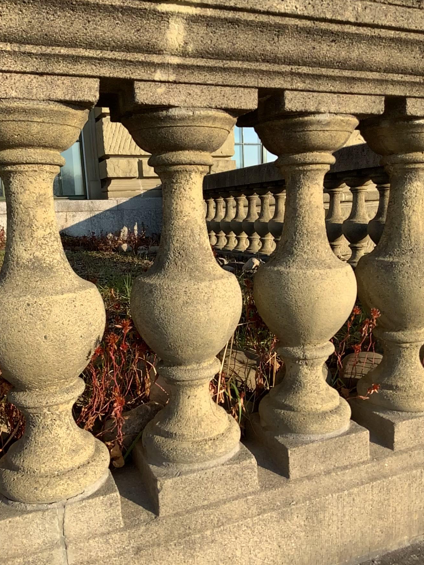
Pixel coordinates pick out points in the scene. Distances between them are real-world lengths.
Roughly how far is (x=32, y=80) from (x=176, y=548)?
0.77 meters

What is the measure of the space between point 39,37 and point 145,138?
21 centimetres

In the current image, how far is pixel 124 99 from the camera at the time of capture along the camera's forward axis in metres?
0.79

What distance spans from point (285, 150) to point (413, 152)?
0.29 metres

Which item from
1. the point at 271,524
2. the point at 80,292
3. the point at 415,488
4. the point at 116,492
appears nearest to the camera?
the point at 80,292

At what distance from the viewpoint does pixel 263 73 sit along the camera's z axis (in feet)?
2.67

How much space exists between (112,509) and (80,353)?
0.27 meters

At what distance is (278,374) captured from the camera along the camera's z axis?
3.56 feet

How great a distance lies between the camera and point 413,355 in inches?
44.0

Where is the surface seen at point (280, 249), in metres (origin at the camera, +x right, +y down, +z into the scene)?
(0.13, -0.06, 1.00)

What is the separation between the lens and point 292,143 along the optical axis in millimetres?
927

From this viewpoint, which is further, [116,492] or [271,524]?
[271,524]

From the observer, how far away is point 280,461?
1018mm

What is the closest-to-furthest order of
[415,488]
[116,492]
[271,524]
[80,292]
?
1. [80,292]
2. [116,492]
3. [271,524]
4. [415,488]

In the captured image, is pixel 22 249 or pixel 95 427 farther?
pixel 95 427

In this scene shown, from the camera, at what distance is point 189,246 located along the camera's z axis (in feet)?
2.88

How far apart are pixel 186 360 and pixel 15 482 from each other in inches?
13.1

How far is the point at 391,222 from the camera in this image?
108 centimetres

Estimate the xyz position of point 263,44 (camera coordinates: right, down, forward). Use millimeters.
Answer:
(79, -362, 781)

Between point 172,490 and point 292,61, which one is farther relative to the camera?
point 172,490

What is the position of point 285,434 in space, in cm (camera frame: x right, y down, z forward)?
(14, 30, 100)

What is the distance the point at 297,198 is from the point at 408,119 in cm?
27

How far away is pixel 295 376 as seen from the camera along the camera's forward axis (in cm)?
103
